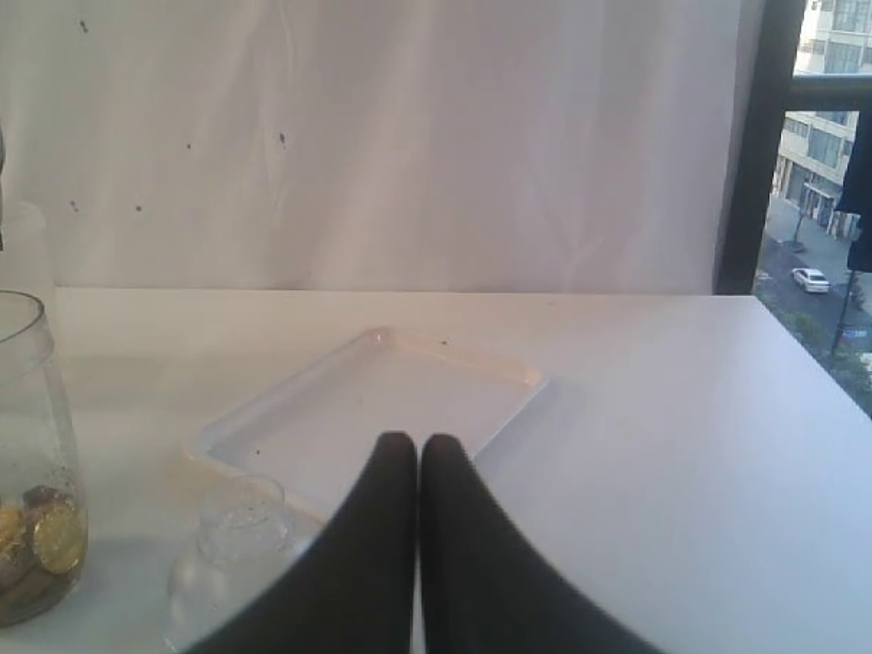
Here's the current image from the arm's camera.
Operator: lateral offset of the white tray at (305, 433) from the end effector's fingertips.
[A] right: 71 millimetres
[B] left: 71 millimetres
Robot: [B]
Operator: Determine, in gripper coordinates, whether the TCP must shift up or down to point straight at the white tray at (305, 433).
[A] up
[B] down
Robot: [B]
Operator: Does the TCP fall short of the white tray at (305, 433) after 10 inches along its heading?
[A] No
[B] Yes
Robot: [B]
